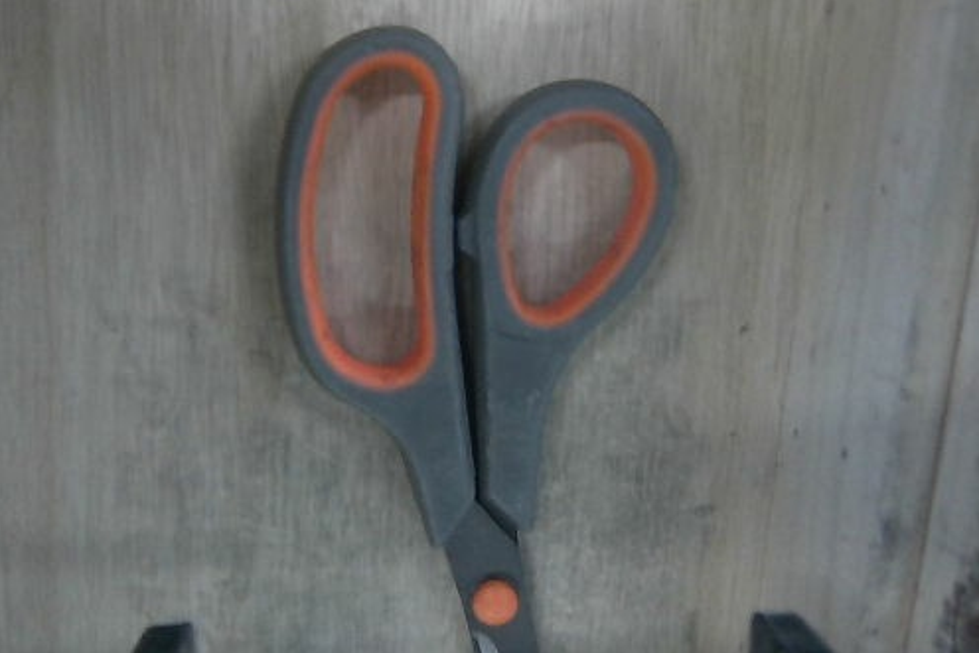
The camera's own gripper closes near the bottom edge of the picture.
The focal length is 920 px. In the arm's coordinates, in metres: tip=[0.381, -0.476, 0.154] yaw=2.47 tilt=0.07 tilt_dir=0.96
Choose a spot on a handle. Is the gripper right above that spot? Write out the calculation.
Handle: pixel (524, 340)
Where the gripper would land: (455, 554)
Error right in the image ≈ 0.013 m
Error up in the image ≈ 0.048 m
Image right, in the arm's axes = (cos(yaw), sin(yaw)) = (cos(2.47), sin(2.47)) = (-0.783, 0.622)
Image up, in the arm's axes = (-sin(yaw), cos(yaw)) = (-0.622, -0.783)
Move = error right × image right + error up × image up = 0.013 × (-0.783, 0.622) + 0.048 × (-0.622, -0.783) = (-0.040, -0.029) m
New position = tip + move = (0.381, -0.476) + (-0.040, -0.029) = (0.341, -0.505) m
Distance to move = √((-0.040)² + (-0.029)²) = 0.049 m
Lined up (within 0.02 m)? 0.049 ≥ 0.02, so no
